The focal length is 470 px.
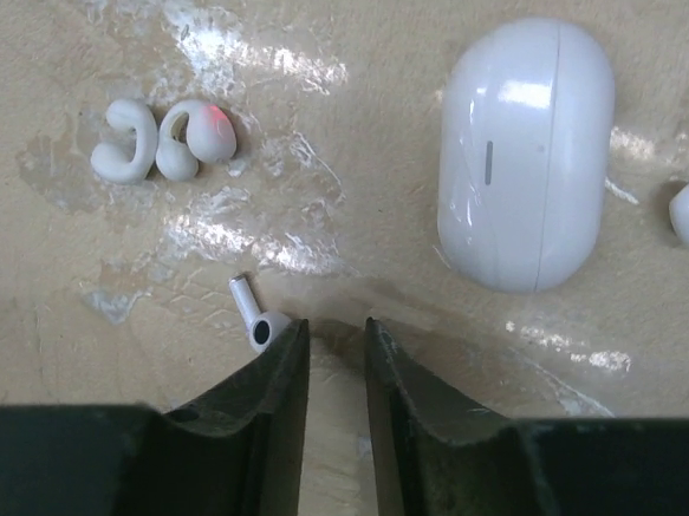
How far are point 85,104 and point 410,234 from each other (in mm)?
122

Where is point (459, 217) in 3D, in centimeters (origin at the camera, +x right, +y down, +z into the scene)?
(2.9, -1.0, 11.7)

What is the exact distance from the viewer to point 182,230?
16.2cm

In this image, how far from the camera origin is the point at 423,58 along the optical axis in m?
0.133

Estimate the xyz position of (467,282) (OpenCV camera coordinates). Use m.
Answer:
(0.037, 0.008, 0.141)

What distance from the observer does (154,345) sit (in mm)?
174

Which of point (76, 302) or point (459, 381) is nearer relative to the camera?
point (459, 381)

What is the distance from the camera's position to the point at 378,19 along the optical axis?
0.440 ft

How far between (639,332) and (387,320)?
0.240ft

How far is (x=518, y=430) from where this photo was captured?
33 millimetres

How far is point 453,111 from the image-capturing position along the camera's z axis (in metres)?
0.116

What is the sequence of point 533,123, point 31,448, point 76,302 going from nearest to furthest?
point 31,448 < point 533,123 < point 76,302

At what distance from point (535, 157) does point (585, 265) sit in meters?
0.043

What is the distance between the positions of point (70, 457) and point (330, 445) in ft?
0.469

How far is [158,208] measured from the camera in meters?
0.163

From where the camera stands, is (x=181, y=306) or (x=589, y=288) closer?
(x=589, y=288)

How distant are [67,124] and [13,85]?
26 millimetres

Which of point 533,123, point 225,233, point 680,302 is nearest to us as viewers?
point 533,123

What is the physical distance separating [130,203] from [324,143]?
75 millimetres

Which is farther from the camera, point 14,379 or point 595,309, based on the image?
point 14,379

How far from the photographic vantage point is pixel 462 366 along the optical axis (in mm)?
146

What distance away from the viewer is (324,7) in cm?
13.7

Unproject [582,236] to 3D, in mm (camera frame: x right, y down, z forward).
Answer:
(56, -5, 110)
